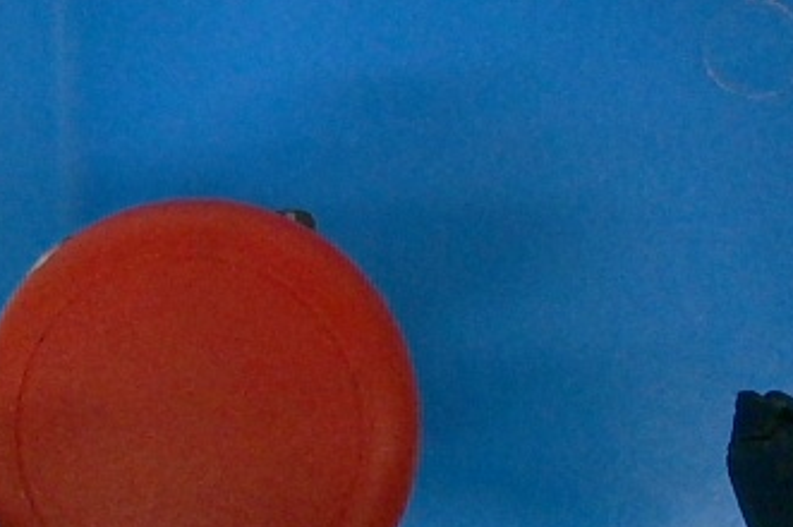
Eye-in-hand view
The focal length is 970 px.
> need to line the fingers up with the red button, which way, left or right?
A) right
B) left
B) left
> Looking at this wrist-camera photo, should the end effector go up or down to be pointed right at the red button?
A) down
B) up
B) up
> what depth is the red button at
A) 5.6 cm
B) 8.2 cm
B) 8.2 cm
